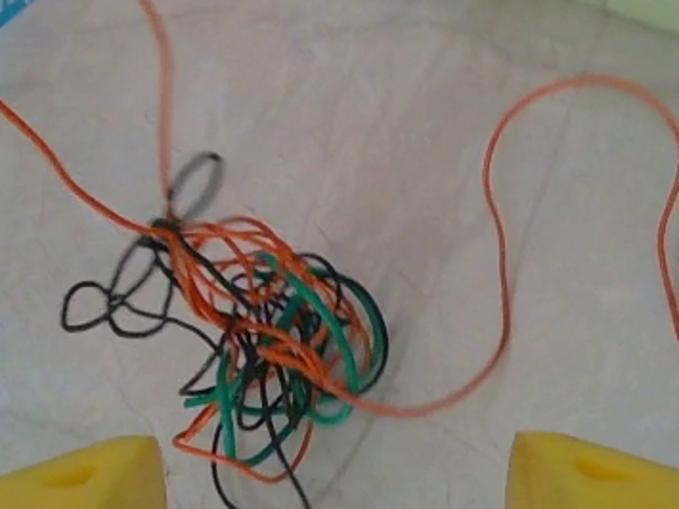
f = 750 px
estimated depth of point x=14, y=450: 31 cm
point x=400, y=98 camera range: 32 cm
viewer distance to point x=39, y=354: 34 cm
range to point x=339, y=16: 37 cm
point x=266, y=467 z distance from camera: 25 cm
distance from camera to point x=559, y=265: 25 cm
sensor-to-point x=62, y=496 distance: 8 cm
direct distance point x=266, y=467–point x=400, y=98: 16 cm
